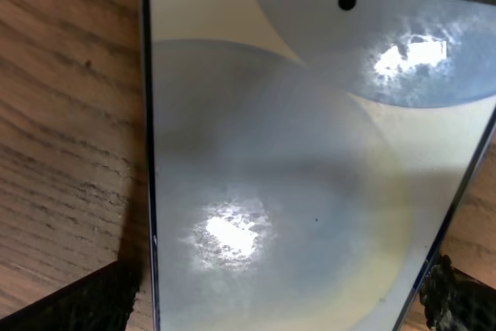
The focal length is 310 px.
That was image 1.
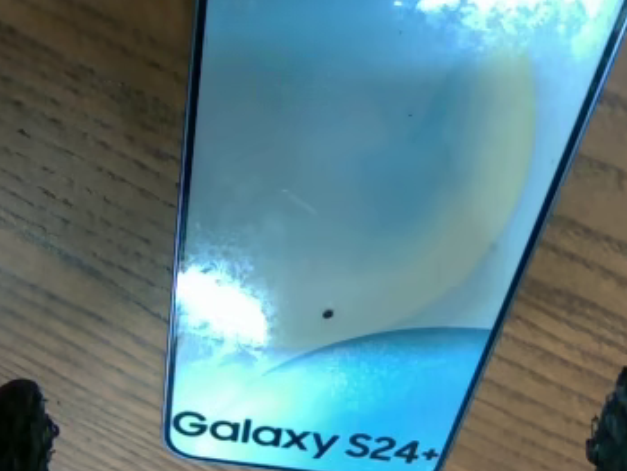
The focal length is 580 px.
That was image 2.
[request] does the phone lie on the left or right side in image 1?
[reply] Right
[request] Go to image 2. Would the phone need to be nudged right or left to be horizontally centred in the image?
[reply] Left
